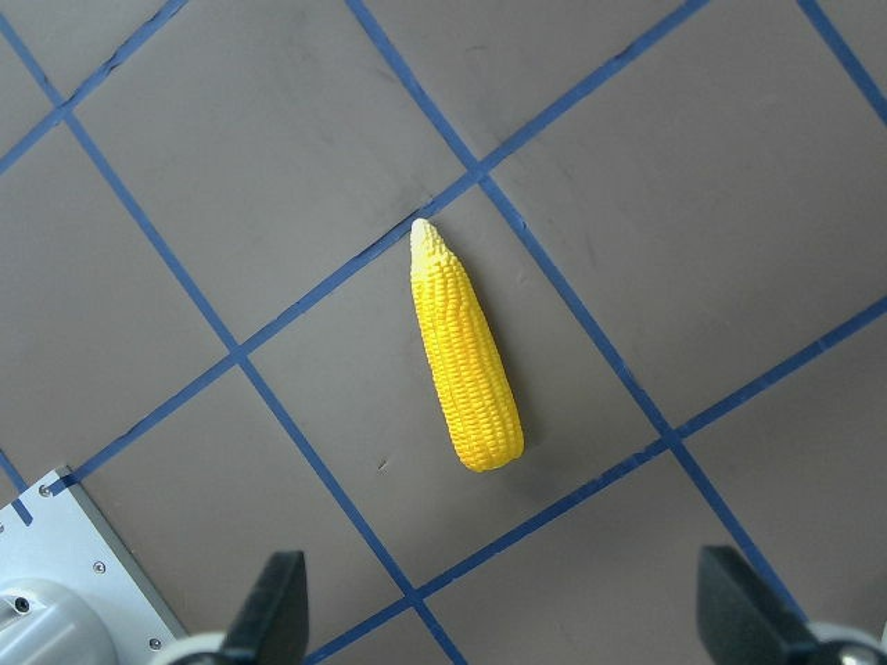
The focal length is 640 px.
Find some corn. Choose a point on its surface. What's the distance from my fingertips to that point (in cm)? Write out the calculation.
Where the fingertips would meet: at (496, 564), depth ≈ 16.0 cm
Corn: at (476, 395), depth ≈ 44.3 cm
Forward = object depth − fingertip depth = 44.3 − 16.0 = 28.3 cm
Right of the fingertips ≈ 0.6 cm
Down from the fingertips ≈ -1.4 cm
Straight-line distance = √(forward² + right² + down²) = √(28.3² + 0.6² + (-1.4)²) = 28.3 cm
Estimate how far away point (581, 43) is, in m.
0.448
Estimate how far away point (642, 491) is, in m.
0.477
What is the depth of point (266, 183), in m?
0.495
